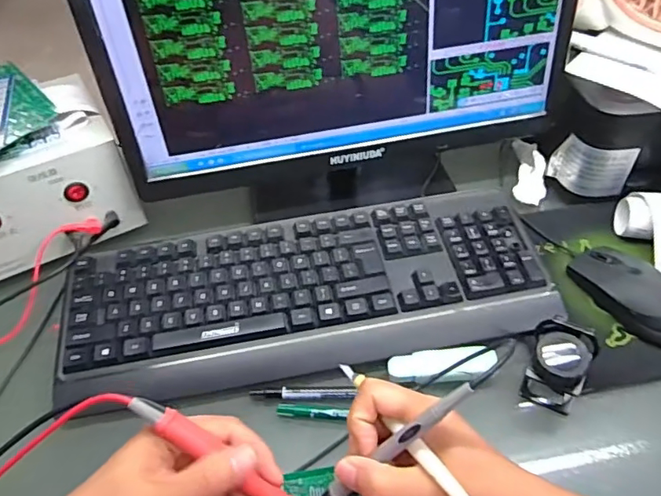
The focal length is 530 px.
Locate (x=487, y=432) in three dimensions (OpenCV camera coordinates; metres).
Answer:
(0.128, 0.151, 0.434)

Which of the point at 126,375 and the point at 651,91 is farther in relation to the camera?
the point at 651,91

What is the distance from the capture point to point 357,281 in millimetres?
476

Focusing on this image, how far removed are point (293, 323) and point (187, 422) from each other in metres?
0.164

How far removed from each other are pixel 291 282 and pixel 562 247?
0.274 metres

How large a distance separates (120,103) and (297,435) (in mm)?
321

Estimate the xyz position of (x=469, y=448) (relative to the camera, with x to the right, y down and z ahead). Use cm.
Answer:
(8.0, 11.5, 30.6)

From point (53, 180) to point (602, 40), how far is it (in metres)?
0.575

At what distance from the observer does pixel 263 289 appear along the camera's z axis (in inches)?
18.68

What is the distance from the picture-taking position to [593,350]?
0.413 m

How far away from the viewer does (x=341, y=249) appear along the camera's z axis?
497mm

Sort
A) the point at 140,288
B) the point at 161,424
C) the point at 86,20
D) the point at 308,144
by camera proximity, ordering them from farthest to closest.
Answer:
the point at 308,144, the point at 140,288, the point at 86,20, the point at 161,424

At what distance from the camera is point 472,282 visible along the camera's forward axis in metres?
0.474

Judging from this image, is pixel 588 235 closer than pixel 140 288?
No

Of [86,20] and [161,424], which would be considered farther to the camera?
[86,20]

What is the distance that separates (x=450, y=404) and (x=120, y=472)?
0.603 ft

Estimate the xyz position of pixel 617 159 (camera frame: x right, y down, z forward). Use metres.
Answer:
(0.291, -0.090, 0.540)

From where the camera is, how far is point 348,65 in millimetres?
486

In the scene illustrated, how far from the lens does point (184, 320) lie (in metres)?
0.459

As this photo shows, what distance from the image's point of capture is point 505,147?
0.646 metres

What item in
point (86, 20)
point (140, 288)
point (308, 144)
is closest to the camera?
point (86, 20)

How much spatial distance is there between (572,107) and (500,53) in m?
0.099

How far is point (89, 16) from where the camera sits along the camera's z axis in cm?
42.3
